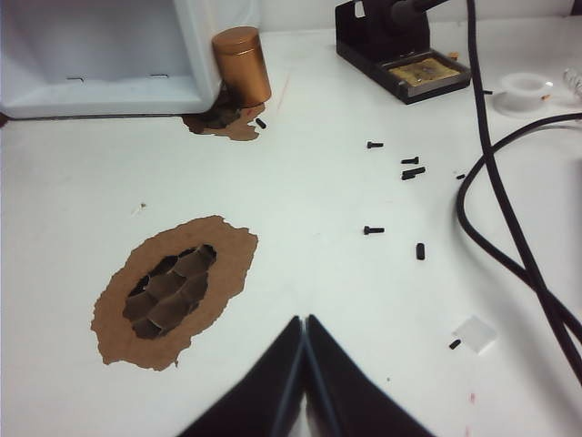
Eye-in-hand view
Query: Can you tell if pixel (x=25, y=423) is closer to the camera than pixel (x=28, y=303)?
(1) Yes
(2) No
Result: 1
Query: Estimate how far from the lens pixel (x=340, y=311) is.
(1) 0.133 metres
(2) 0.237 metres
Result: 2
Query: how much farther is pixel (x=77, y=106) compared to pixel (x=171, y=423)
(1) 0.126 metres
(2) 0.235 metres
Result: 2
